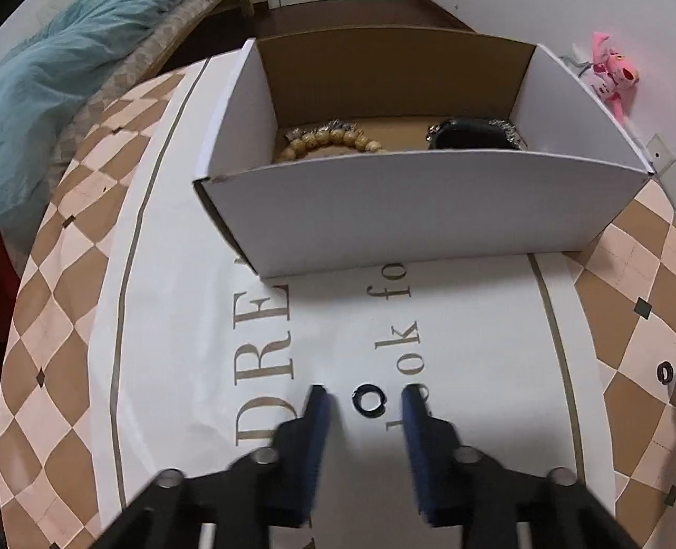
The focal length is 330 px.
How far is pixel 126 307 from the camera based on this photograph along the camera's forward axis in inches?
6.02

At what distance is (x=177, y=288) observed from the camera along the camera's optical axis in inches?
6.12

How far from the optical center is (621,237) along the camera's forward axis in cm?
14.9

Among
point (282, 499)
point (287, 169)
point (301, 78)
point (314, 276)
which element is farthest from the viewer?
point (301, 78)

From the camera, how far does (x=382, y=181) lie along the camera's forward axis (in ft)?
0.323

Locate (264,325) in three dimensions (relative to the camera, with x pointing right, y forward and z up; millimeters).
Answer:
(-33, 142, -23)

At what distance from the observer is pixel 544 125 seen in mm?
158

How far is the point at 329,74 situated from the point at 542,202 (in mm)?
141

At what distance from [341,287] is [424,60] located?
5.77 inches

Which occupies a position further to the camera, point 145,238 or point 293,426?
point 145,238

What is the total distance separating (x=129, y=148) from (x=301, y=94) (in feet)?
0.539

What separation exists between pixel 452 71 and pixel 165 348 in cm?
22.7

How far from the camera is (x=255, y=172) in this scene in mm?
90

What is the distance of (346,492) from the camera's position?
0.349 ft

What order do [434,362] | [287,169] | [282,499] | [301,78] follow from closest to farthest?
[282,499], [287,169], [434,362], [301,78]

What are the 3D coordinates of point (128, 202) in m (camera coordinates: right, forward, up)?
(-0.149, 0.192, 0.055)

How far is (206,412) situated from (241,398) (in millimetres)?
19

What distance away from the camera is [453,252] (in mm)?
144

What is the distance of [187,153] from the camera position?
0.680 feet

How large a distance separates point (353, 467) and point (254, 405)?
1.91 inches

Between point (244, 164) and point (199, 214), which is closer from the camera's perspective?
point (244, 164)

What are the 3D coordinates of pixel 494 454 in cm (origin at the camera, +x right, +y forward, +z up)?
(6.5, 10.7, -7.4)
